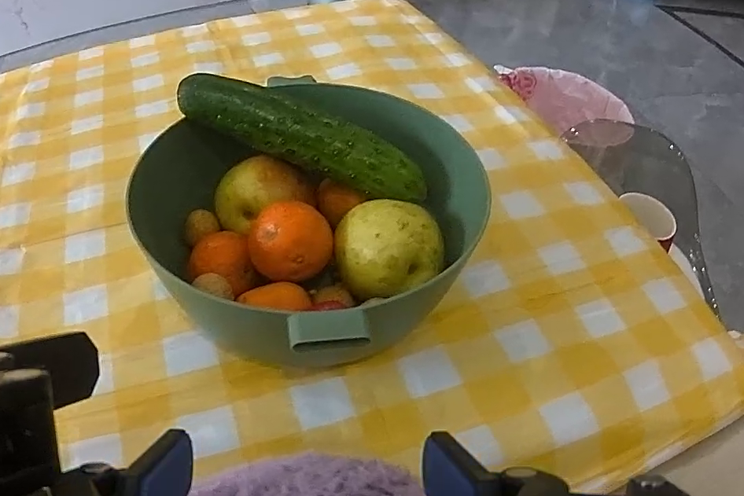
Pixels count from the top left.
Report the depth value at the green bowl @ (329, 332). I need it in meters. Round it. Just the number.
0.24

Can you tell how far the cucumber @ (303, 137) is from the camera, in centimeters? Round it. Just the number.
34

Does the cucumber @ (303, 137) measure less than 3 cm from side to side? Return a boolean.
False

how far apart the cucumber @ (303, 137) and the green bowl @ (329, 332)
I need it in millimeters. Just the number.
142

